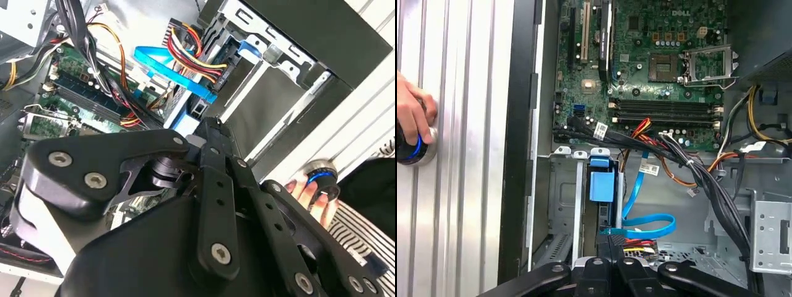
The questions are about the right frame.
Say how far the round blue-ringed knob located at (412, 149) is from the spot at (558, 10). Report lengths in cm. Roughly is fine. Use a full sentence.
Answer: Taking depth into account, the round blue-ringed knob located at (412, 149) and the spot at (558, 10) are 31 cm apart.
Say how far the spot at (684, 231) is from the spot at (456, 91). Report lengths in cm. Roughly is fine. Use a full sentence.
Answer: Taking depth into account, the spot at (684, 231) and the spot at (456, 91) are 42 cm apart.
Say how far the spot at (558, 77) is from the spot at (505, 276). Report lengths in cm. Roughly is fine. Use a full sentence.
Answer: Taking depth into account, the spot at (558, 77) and the spot at (505, 276) are 27 cm apart.
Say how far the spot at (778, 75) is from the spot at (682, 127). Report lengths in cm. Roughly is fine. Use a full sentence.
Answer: Taking depth into account, the spot at (778, 75) and the spot at (682, 127) are 13 cm apart.
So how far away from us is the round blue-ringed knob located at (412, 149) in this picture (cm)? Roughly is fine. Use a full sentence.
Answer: The distance from the camera to the round blue-ringed knob located at (412, 149) is 36 cm.
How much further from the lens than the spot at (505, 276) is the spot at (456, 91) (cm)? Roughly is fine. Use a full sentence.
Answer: Along the optical axis, the spot at (456, 91) is offset behind the spot at (505, 276) by 19 cm.
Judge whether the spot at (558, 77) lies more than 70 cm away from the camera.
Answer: no
